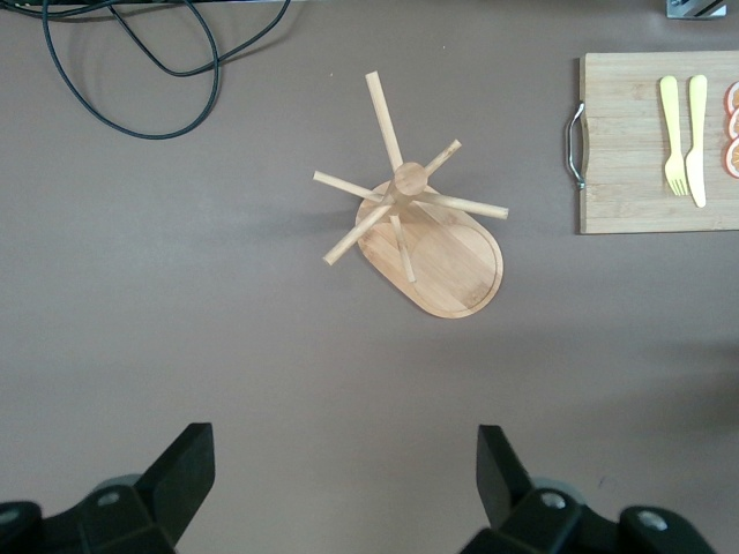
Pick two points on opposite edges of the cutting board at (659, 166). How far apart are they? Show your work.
Actual span ≈ 23.7 cm
Edge pixels: (659, 53), (659, 231)
Apparent span = 231 - 53 = 178 px
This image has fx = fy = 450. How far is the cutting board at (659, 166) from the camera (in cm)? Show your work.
Distance from the camera = focal length * actual span / apparent span = 450 * 23.7 / 178 = 59.9 cm
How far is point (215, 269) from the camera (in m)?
0.608
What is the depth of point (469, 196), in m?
0.614
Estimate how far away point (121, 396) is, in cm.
61.3
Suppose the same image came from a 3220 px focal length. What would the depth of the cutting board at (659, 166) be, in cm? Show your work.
Distance from the camera = focal length * actual span / apparent span = 3220 * 23.7 / 178 = 428.7 cm
